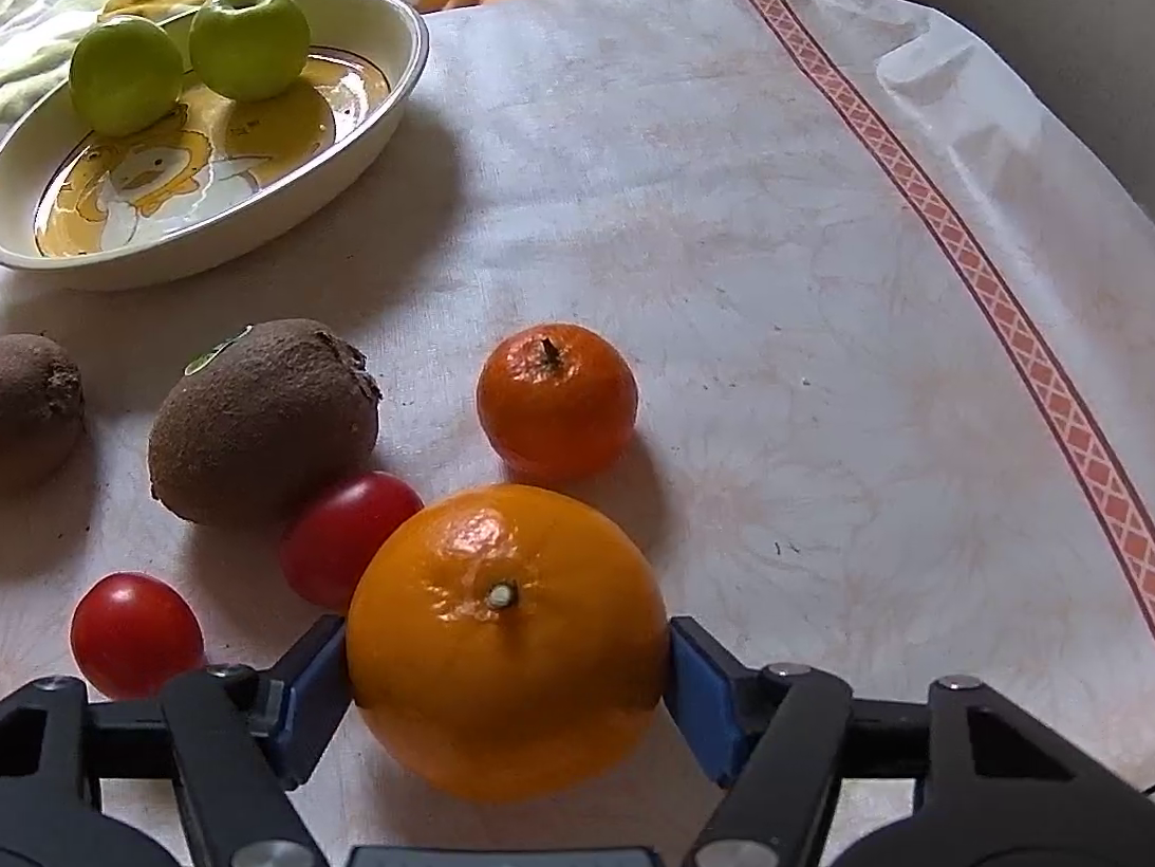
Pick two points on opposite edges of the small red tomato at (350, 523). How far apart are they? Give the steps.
Real size ≈ 3.5 cm
Edges: (298, 595), (387, 474)
Size in pixels = sqrt((387 - 298)^2 + (595 - 474)^2) = 150 px
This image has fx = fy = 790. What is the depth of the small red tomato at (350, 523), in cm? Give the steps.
Depth = focal length * real size / size in pixels = 790 * 3.5 / 150 = 18.4 cm
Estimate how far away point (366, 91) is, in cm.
30.4
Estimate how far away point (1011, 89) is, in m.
0.220
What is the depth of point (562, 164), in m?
0.273
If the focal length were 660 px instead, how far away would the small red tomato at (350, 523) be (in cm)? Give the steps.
Depth = focal length * real size / size in pixels = 660 * 3.5 / 150 = 15.4 cm
